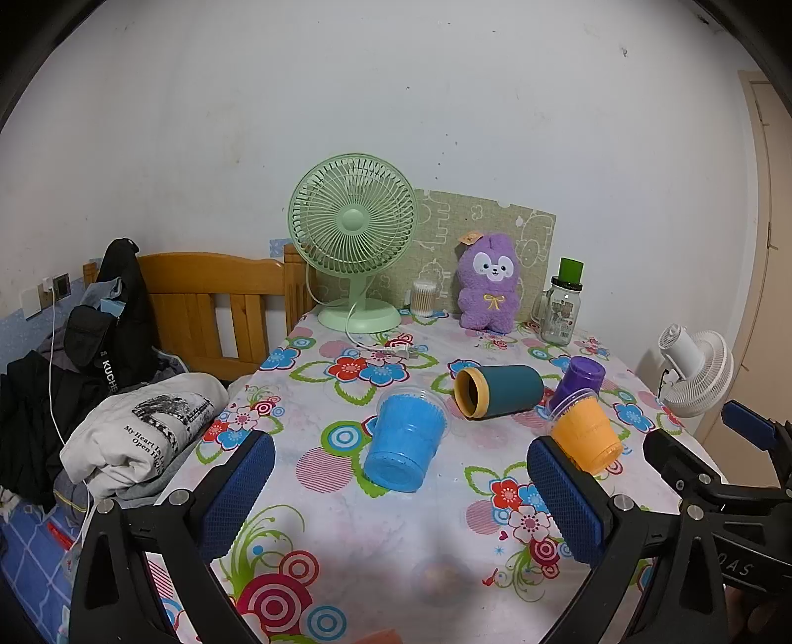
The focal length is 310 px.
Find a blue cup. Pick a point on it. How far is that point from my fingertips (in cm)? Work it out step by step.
Where the fingertips would meet: at (398, 424), depth ≈ 13.1 cm
Blue cup: at (405, 441), depth ≈ 24.4 cm
Forward = object depth - fingertip depth = 24.4 - 13.1 = 11.3 cm
Right of the fingertips ≈ 0.6 cm
Down from the fingertips ≈ 4.5 cm
Distance = sqrt(forward^2 + right^2 + down^2) = sqrt(11.3^2 + 0.6^2 + 4.5^2) = 12.2 cm
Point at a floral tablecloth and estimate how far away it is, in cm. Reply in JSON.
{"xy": [347, 525], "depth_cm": 21.4}
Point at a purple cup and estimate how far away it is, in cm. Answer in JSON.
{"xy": [579, 382], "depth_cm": 32.8}
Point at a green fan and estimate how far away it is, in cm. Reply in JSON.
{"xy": [354, 248], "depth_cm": 47.4}
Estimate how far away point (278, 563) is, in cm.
17.1
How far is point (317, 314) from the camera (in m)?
0.638
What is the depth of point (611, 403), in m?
0.398
